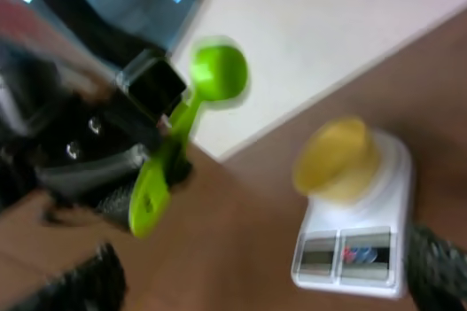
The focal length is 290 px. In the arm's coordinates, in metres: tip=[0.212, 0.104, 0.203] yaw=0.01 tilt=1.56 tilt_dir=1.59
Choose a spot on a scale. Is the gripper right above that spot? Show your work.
Scale: at (354, 239)
Going straight down, the gripper lands: below the image
Offset right in the image ≈ -0.037 m
Offset up in the image ≈ 0.191 m
Image right, in the arm's axes = (cos(yaw), sin(yaw)) = (cos(0.01), sin(0.01)) = (1.000, 0.010)
Image up, in the arm's axes = (-sin(yaw), cos(yaw)) = (-0.010, 1.000)
Move = offset right × image right + offset up × image up = -0.037 × (1.000, 0.010) + 0.191 × (-0.010, 1.000) = (-0.039, 0.191) m
Target = tip + move = (0.212, 0.104) + (-0.039, 0.191) = (0.173, 0.295) m
Distance to move = √((-0.039)² + 0.191²) = 0.195 m
Lined up (within 0.02 m)? 0.195 ≥ 0.02, so no
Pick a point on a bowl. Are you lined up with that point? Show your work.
Bowl: at (336, 159)
Going straight down, the gripper lands: below the image
Offset right in the image ≈ 0.001 m
Offset up in the image ≈ 0.298 m
Image right, in the arm's axes = (cos(yaw), sin(yaw)) = (cos(0.01), sin(0.01)) = (1.000, 0.010)
Image up, in the arm's axes = (-sin(yaw), cos(yaw)) = (-0.010, 1.000)
Move = offset right × image right + offset up × image up = 0.001 × (1.000, 0.010) + 0.298 × (-0.010, 1.000) = (-0.002, 0.298) m
Target = tip + move = (0.212, 0.104) + (-0.002, 0.298) = (0.210, 0.402) m
Distance to move = √((-0.002)² + 0.298²) = 0.298 m
Lined up (within 0.02 m)? 0.298 ≥ 0.02, so no
